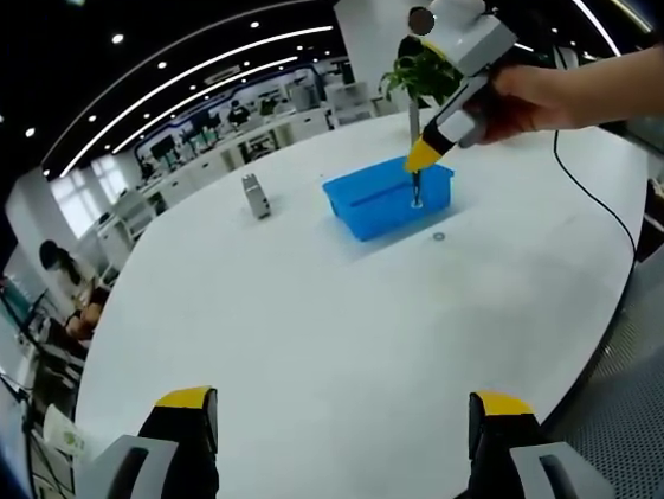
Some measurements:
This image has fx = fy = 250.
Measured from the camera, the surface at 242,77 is 415.7 centimeters away.
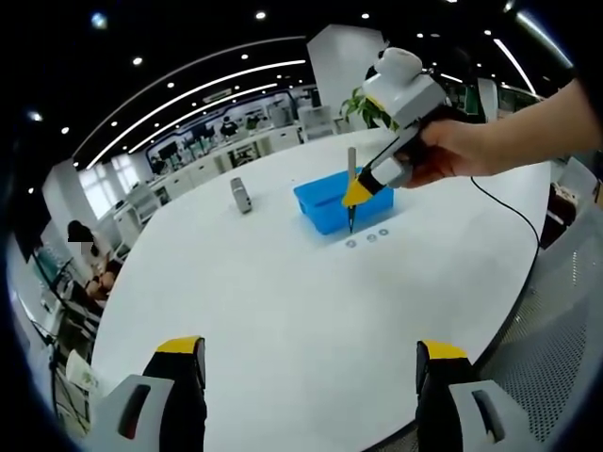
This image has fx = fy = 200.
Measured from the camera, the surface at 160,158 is 370.8 centimeters away.
